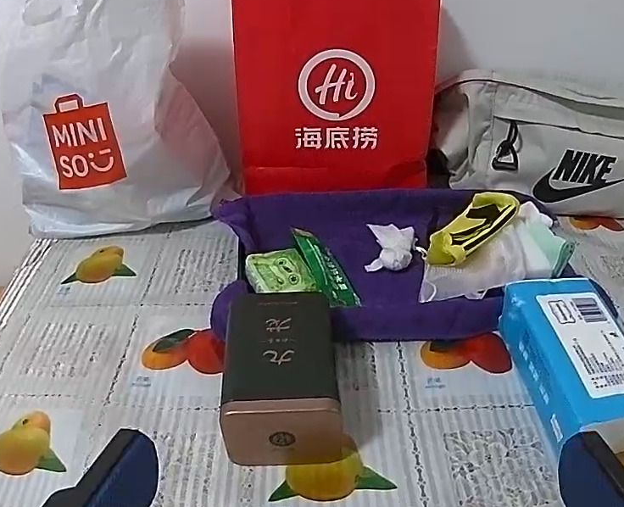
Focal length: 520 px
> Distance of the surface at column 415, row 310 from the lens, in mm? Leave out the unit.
437
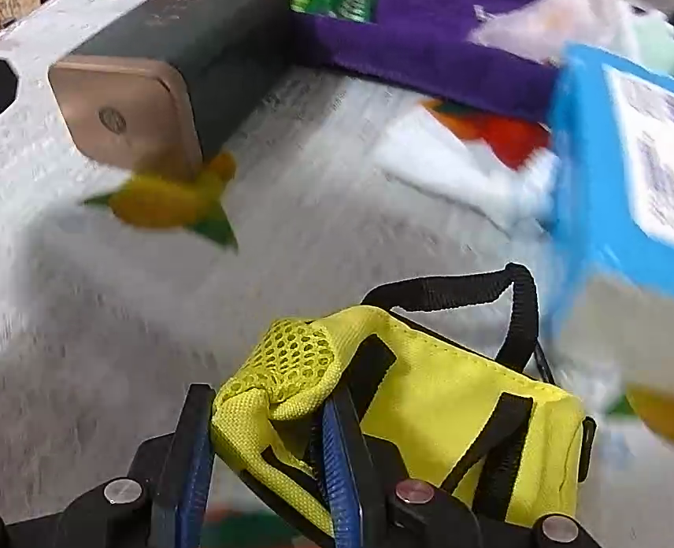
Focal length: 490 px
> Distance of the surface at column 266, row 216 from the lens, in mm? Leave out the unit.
209
